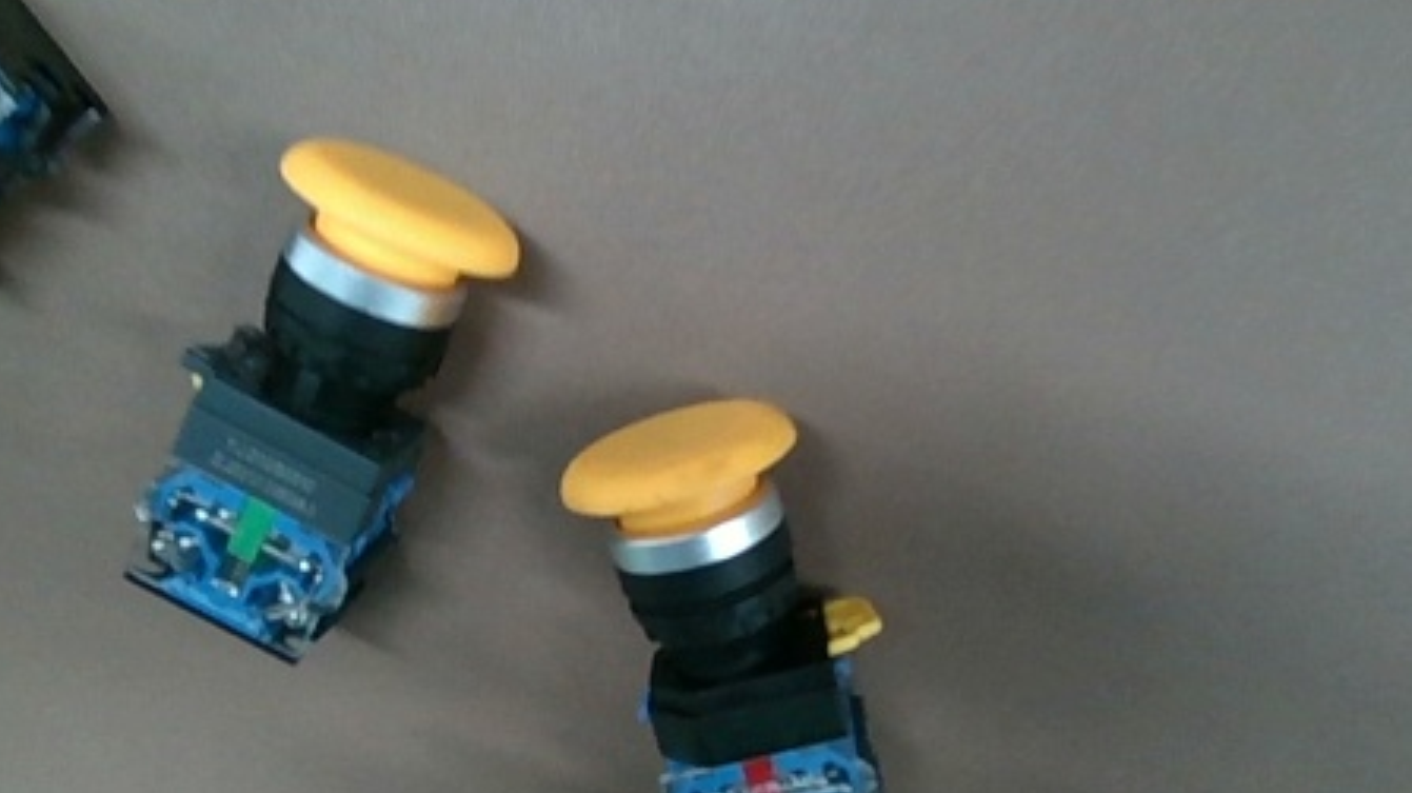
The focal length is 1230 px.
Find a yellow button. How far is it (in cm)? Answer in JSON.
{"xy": [393, 219], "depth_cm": 18.1}
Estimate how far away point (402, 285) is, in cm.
18.7
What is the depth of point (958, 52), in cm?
19.7
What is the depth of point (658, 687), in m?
0.204
